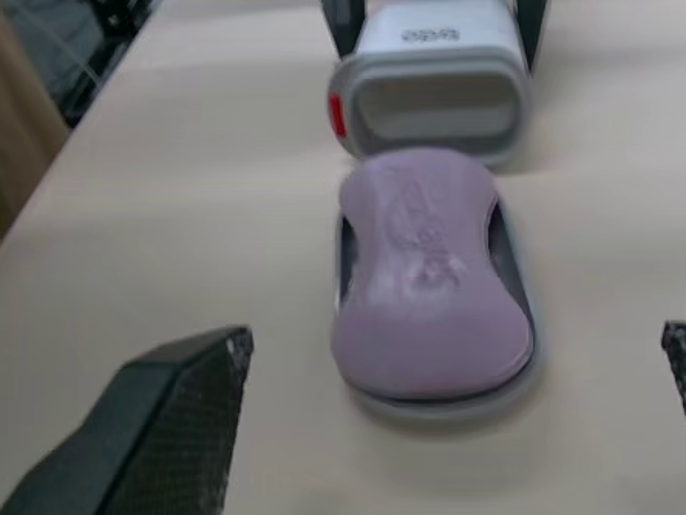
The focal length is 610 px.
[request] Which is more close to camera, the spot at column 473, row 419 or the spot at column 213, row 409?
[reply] the spot at column 213, row 409
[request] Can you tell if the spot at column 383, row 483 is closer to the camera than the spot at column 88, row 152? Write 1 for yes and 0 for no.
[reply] 1
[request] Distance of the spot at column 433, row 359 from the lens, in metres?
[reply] 0.148 m
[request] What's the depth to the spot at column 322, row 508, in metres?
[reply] 0.139 m
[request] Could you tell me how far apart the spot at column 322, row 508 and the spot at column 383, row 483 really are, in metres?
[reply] 0.016 m
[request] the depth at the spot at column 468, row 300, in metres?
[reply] 0.153 m
